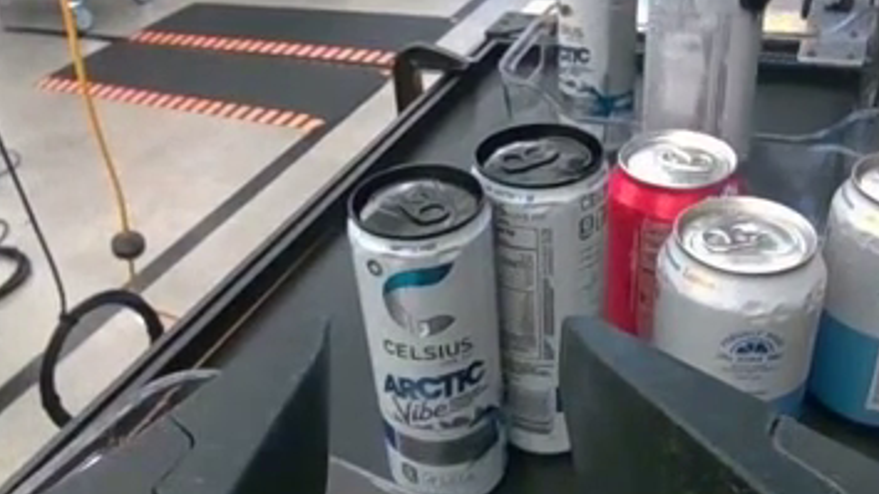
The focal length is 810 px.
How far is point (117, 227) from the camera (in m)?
2.28
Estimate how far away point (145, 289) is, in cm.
200.3
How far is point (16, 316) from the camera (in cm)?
198.5
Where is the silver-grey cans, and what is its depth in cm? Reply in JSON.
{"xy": [425, 341], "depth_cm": 31.6}
